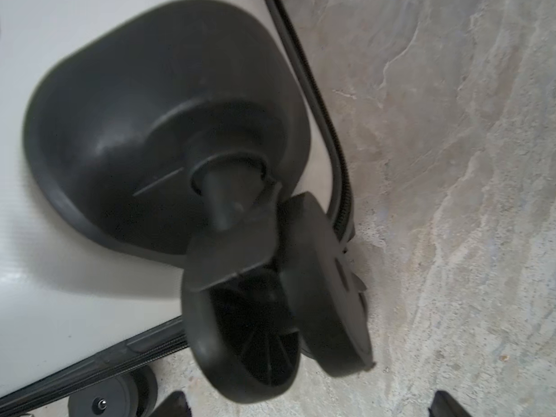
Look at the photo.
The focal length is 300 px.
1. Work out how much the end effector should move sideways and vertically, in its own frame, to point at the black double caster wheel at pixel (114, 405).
left: 15.7 centimetres, down: 14.9 centimetres
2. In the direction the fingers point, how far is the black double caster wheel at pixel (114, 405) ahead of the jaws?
approx. 10.8 centimetres
